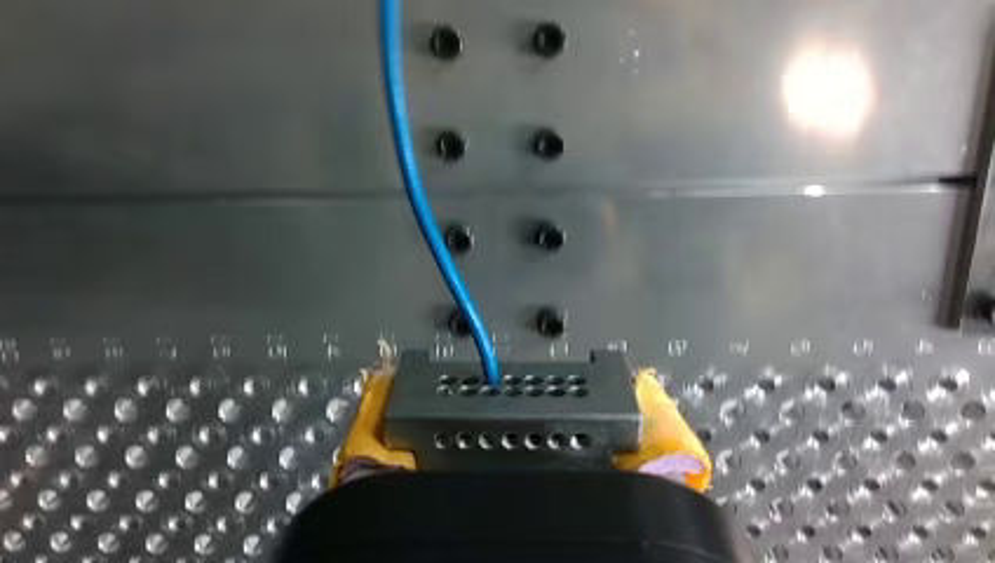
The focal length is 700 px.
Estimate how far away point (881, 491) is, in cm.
25.4
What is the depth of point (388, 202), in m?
0.230
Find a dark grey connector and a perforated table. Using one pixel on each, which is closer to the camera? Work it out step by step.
Dark grey connector: at (512, 399), depth ≈ 11.6 cm
Perforated table: at (177, 470), depth ≈ 27.0 cm
Comparison: 11.6 < 27.0
Closer to the camera: dark grey connector
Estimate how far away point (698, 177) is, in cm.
22.1
